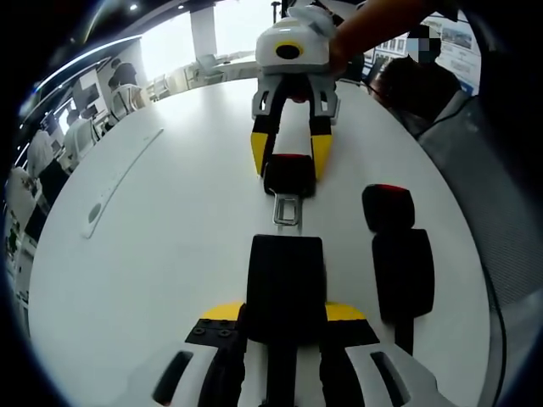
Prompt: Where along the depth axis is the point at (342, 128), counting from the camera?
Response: Looks like 11.0 in.

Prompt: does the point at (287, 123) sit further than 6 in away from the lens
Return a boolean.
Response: true

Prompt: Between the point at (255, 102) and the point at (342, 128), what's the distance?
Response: Somewhere around 6.8 in.

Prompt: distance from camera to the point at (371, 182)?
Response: Maybe 7.8 in.

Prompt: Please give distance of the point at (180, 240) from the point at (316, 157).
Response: Estimated: 6.4 in.

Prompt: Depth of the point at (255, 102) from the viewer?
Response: It's 7.0 in away.

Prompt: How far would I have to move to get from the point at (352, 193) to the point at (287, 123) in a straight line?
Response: They're about 7.2 in apart.

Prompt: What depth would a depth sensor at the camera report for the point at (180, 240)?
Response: About 6.4 in.

